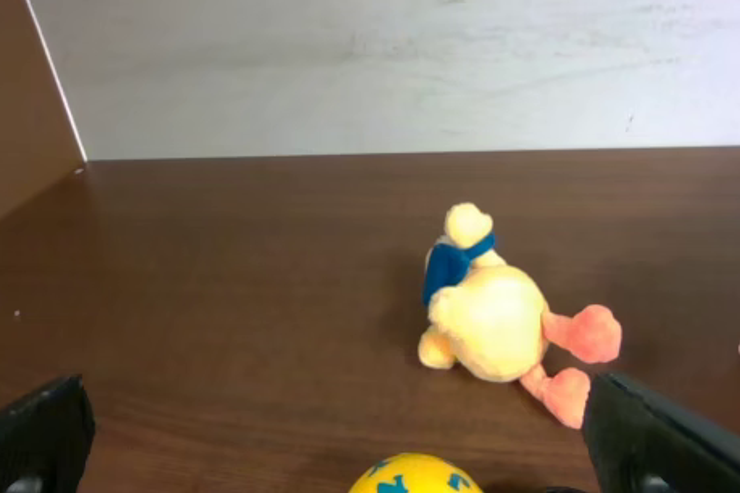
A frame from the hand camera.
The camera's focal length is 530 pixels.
Moving straight along its axis, the tool tip reaches the level of the ball after 6.4 centimetres.
Pointing the fingers straight at the ball calls for a shift of 2.8 centimetres to the right and 10.6 centimetres down.
